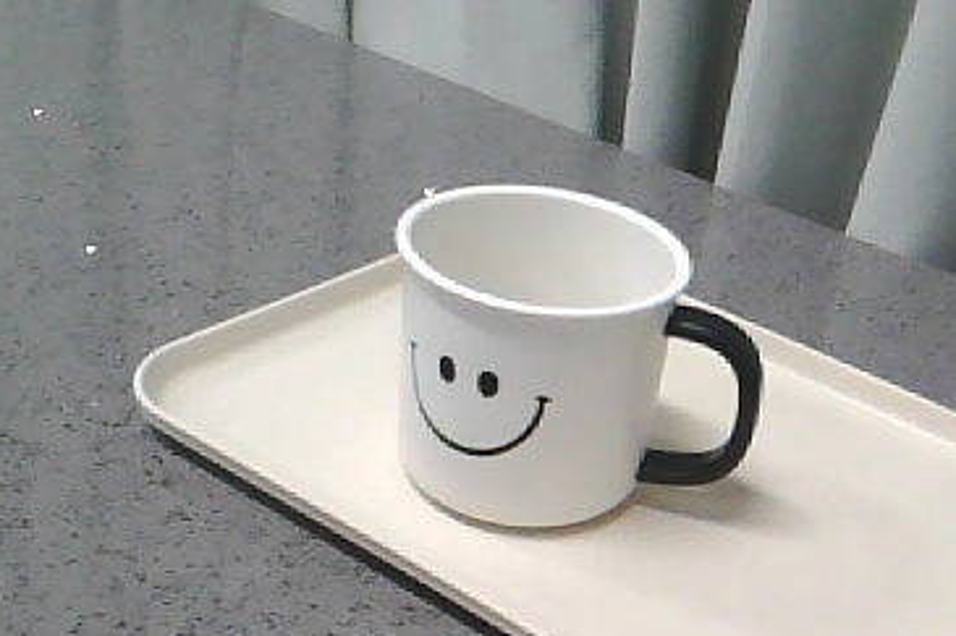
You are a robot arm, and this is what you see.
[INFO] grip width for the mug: 11.2 centimetres.
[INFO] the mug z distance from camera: 37.1 centimetres.
